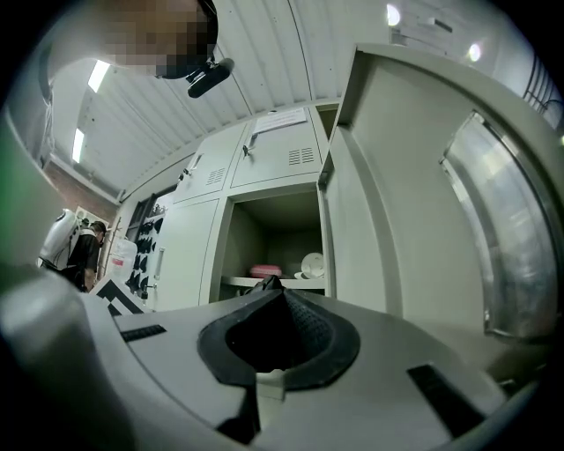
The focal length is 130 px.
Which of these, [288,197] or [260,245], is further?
[260,245]

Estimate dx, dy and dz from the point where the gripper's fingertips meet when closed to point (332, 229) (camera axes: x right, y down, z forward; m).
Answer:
(0.097, -0.042, 0.133)

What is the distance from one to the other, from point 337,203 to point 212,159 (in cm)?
50.6

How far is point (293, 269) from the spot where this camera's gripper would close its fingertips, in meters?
0.543

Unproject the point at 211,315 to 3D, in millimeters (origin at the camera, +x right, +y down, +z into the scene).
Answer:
(-41, 52, 60)

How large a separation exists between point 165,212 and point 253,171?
247.2cm

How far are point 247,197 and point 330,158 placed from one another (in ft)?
0.766

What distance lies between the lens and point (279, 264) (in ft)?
2.123

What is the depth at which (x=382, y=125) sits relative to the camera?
9.2 cm

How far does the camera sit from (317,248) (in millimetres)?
630

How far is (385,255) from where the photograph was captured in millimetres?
89

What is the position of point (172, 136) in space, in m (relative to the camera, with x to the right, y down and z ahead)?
(-1.695, -1.316, 1.444)

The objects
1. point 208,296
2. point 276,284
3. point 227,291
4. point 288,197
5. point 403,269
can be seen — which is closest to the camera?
point 403,269

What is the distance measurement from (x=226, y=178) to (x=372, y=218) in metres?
0.412

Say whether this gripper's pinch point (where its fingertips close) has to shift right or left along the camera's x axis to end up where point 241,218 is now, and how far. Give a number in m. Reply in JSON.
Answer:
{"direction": "left", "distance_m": 0.139}

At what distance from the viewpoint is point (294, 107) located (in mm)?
492

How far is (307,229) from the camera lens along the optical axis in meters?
0.641

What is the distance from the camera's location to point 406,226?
3.08 inches

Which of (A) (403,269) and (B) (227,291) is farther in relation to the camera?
(B) (227,291)

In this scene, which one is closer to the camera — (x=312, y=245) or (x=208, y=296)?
(x=208, y=296)

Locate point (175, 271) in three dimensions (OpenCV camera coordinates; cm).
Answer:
(-30.2, 13.4, 29.9)

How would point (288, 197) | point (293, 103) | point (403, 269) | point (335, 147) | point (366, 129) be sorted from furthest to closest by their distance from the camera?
1. point (293, 103)
2. point (288, 197)
3. point (335, 147)
4. point (366, 129)
5. point (403, 269)

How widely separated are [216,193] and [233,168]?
10.0cm

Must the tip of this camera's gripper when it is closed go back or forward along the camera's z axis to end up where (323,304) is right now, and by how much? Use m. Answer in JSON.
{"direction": "back", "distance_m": 0.027}

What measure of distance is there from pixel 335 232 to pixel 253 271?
0.911 feet

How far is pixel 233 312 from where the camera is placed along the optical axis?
2.66 inches

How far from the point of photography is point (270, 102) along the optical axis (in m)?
1.222
